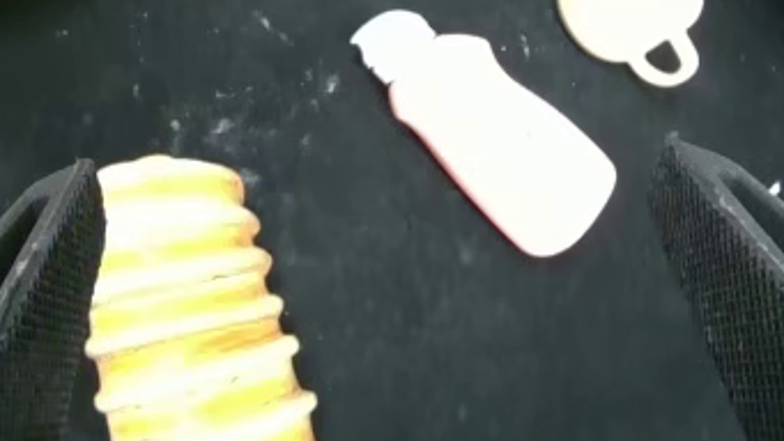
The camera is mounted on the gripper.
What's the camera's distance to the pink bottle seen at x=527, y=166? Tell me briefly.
Looking through the camera, the pink bottle seen at x=527, y=166 is about 0.287 m away.
